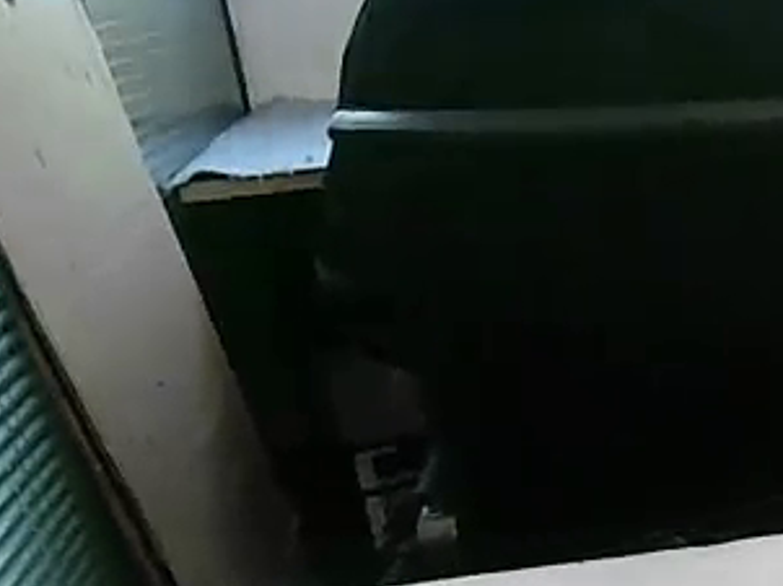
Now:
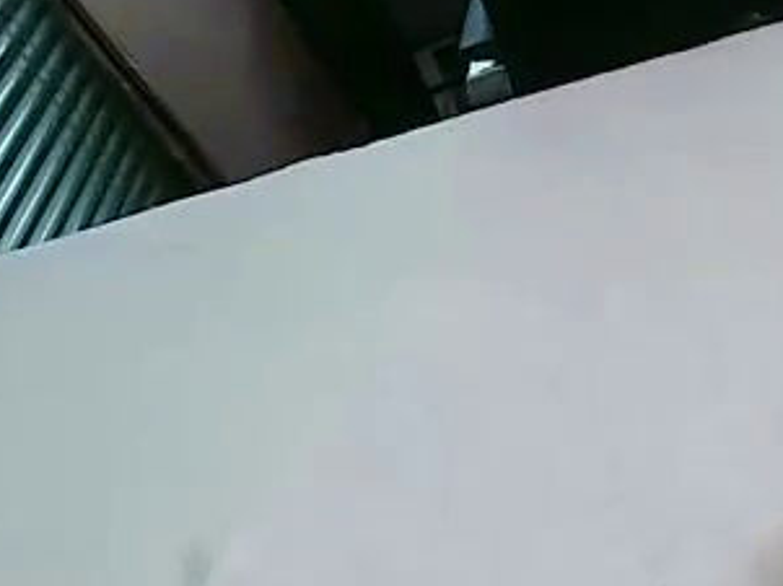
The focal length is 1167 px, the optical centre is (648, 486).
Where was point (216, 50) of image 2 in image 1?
[184, 441]
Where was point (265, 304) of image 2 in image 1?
out of view
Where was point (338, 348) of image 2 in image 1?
out of view
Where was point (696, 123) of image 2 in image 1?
out of view
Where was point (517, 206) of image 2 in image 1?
out of view
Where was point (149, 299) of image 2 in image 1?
out of view
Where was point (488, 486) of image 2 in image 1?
out of view
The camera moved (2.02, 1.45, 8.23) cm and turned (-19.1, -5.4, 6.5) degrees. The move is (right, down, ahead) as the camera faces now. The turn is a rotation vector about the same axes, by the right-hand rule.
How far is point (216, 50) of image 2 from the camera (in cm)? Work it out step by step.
In image 1: (184, 441)
Lens distortion: small
Without the rotation = (184, 441) rotated by (19.1, 5.4, -6.5) degrees = (258, 90)
Disparity in x = 258 − 216 = 42 px
Pixels from centre = 258 − 648 = -390 px
Depth = (focal length × move right − pixels from centre × move ahead) / disparity = (1167 × 2.02 − (-390) × 8.23) / 42 = (2357.34 − (-3209.7)) / 42 = 5567.04 / 42 = 132.5 cm
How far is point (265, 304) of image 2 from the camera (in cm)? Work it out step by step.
In image 1: out of view, so can't triangulate
Estimated depth ≈ 41.2 cm
